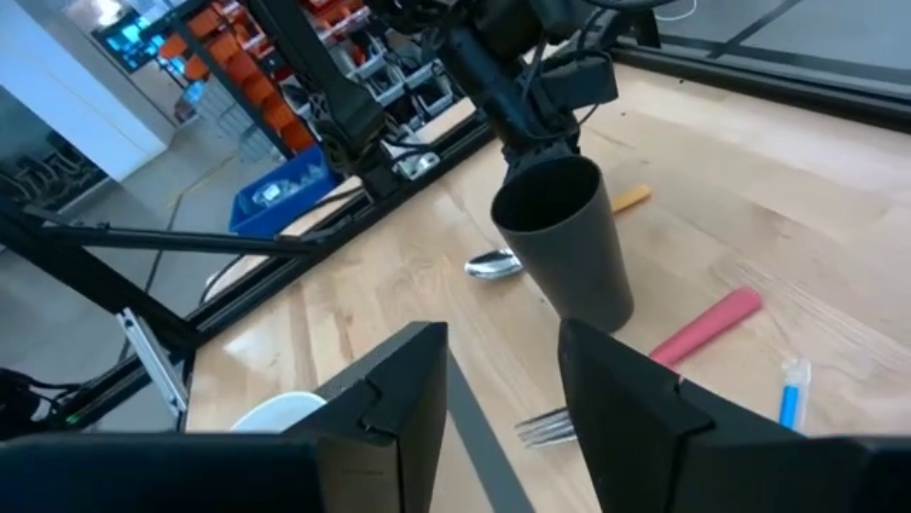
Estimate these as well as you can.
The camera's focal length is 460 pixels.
Operator: If this photo were flipped horizontally, which side would the white bowl at x=289, y=406 be on, right or left?
Robot: right
Operator: If only the right half of the picture were blacked out, would the white bowl at x=289, y=406 be mostly blacked out too?
Robot: no
